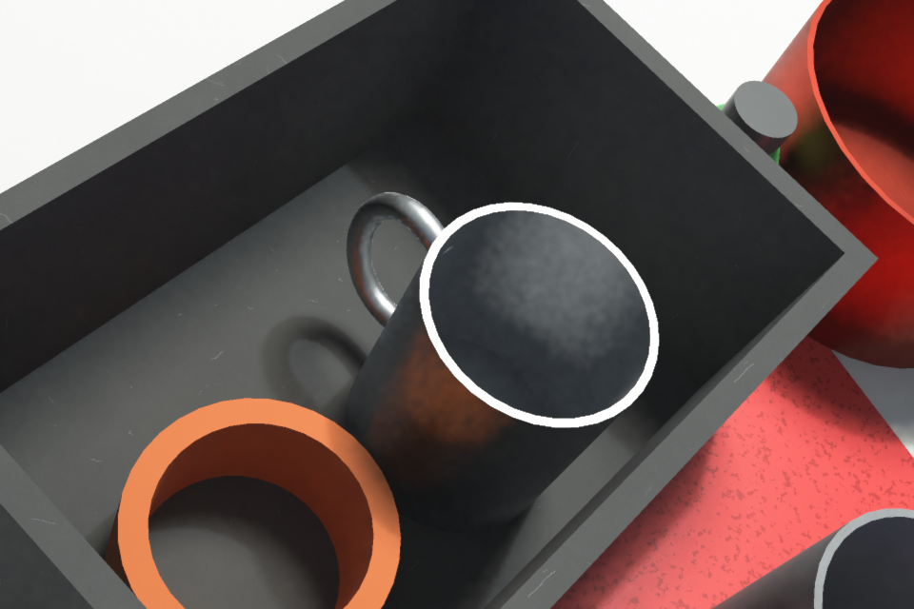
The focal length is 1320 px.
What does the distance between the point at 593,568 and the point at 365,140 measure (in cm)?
20.9

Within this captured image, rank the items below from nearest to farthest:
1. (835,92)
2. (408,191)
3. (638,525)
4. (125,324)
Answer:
(125,324)
(638,525)
(408,191)
(835,92)

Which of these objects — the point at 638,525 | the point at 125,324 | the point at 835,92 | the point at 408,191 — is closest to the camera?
the point at 125,324

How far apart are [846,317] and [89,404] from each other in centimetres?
33.8

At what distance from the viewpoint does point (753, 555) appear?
1.831 feet

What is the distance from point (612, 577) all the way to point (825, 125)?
0.211m

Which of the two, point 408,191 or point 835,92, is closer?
point 408,191

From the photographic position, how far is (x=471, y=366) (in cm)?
55.1

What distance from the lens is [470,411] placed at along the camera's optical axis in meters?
0.438

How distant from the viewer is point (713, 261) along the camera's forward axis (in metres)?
0.540

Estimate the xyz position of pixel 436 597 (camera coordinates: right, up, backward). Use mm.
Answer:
(-8, -111, -500)

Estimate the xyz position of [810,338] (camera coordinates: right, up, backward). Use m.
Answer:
(0.168, -0.016, -0.628)

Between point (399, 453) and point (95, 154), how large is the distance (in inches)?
6.09

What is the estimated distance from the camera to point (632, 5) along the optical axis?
2.312 ft

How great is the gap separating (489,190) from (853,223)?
16.1cm

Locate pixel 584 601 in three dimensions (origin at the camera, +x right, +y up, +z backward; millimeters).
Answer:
(50, -118, -522)

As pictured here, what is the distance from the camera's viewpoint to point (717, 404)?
1.441 ft

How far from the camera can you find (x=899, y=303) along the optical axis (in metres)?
0.587

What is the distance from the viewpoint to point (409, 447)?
1.562 ft

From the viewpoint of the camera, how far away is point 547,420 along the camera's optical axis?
1.423ft

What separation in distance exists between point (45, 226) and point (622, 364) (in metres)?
0.208

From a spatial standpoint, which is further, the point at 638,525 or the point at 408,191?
the point at 408,191
